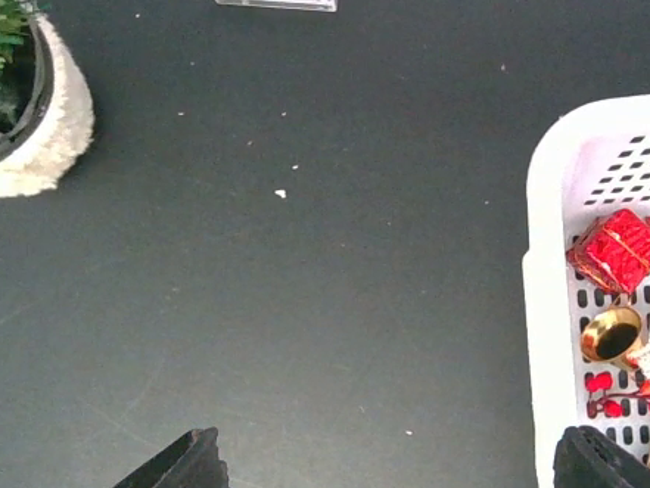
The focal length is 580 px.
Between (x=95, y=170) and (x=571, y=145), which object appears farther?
(x=95, y=170)

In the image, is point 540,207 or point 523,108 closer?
point 540,207

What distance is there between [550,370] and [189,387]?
0.213 m

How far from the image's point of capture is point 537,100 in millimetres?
338

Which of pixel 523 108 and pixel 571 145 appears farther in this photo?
pixel 523 108

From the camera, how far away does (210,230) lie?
354 millimetres

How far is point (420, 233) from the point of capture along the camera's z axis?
339mm

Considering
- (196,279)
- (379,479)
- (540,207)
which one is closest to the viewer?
(540,207)

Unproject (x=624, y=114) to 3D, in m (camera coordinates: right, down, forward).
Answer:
(0.125, -0.054, 0.231)

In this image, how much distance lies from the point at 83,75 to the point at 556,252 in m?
0.303

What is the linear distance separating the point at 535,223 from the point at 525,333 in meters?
0.117

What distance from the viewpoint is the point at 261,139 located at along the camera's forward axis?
35.6 centimetres

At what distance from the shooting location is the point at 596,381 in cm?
30.6

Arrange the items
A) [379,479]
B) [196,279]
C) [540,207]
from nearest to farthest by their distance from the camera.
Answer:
[540,207]
[379,479]
[196,279]

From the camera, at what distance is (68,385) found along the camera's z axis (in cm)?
35.6

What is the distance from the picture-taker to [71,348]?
0.357m

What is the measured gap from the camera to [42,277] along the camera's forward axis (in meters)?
0.364

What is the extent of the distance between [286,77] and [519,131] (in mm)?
145

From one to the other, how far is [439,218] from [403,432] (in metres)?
0.127

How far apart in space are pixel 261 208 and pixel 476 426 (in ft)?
0.591

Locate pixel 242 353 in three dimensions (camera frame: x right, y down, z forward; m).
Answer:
(-0.048, 0.065, 0.345)

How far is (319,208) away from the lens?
34.8 centimetres

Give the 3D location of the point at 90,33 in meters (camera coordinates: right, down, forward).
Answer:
(-0.146, -0.132, 0.375)
